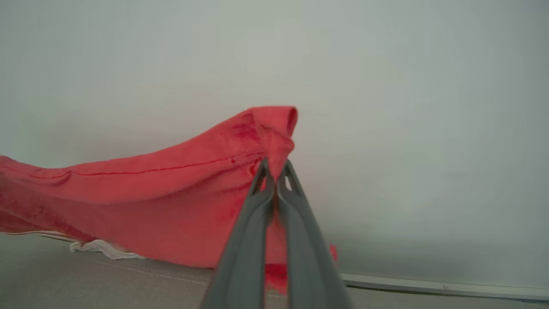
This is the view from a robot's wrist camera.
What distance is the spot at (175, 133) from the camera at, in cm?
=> 33.0
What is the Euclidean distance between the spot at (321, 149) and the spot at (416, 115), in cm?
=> 12.8
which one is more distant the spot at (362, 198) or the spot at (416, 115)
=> spot at (362, 198)
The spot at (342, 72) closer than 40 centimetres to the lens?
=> Yes.
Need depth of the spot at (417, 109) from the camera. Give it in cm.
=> 26.8
